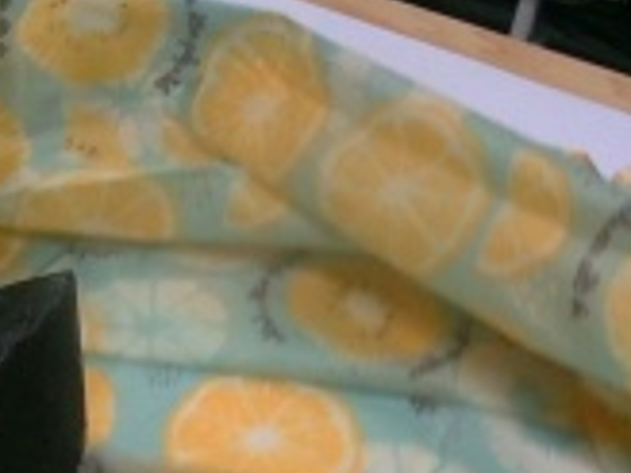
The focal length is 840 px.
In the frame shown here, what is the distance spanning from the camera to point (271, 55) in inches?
9.95

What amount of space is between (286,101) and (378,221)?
0.050 metres

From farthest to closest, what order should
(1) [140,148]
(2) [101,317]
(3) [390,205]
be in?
(1) [140,148] → (2) [101,317] → (3) [390,205]

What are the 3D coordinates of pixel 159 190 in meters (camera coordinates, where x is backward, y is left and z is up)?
(-0.256, 0.047, 0.014)

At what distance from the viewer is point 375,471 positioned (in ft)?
0.722

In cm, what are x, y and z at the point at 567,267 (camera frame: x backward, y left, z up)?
(-19.6, -5.9, -0.7)

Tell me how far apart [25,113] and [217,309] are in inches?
3.46

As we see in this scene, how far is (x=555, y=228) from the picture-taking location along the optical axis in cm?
20.0

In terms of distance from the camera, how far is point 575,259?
0.195 m

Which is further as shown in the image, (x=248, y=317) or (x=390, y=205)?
(x=248, y=317)

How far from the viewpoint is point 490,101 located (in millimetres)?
383

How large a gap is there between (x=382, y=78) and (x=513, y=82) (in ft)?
0.616

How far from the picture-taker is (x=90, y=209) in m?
0.253

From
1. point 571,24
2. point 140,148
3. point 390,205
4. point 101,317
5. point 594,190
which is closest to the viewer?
point 594,190

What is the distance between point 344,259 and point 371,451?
0.063 metres

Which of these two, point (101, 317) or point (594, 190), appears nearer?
point (594, 190)

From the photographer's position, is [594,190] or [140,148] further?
[140,148]

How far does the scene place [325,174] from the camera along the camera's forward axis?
23.5cm

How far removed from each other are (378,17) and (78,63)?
257 mm

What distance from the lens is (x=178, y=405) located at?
0.749 ft

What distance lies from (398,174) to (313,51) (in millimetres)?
47

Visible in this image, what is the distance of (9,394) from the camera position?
7.6cm

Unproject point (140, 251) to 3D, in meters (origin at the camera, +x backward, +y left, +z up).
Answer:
(-0.261, 0.054, -0.005)
